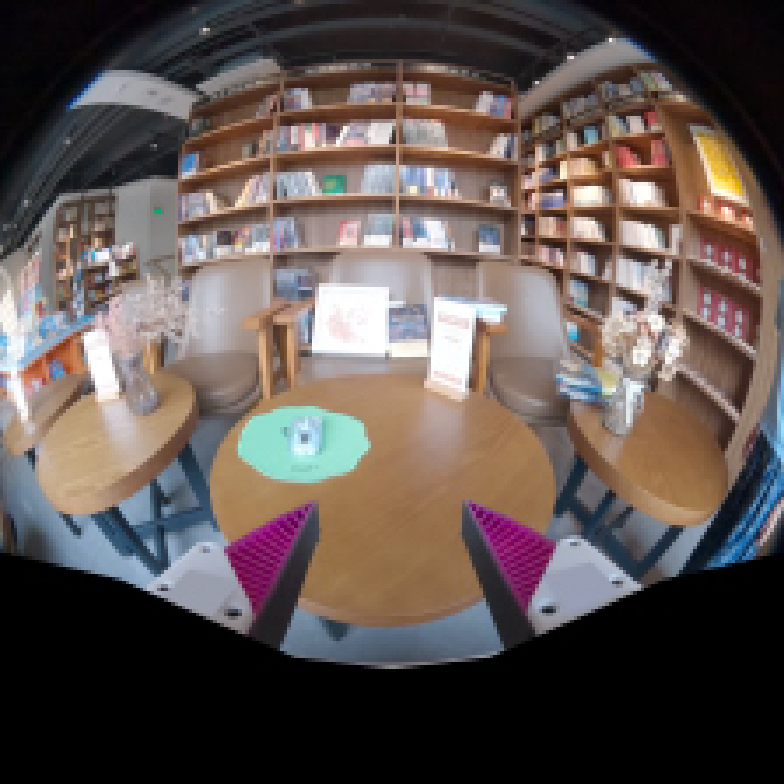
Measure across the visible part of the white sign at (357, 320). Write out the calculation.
Actual span ≈ 28.2 cm
Edge pixels: (316, 320), (386, 320)
Apparent span = 386 - 316 = 70 px
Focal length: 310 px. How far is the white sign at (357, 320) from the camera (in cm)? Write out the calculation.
Distance from the camera = focal length · actual span / apparent span = 310 · 28.2 / 70 = 124.9 cm
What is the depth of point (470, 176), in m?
1.879
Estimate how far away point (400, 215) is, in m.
2.022
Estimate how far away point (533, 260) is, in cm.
353.6
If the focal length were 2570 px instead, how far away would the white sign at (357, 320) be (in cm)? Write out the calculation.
Distance from the camera = focal length · actual span / apparent span = 2570 · 28.2 / 70 = 1035.3 cm
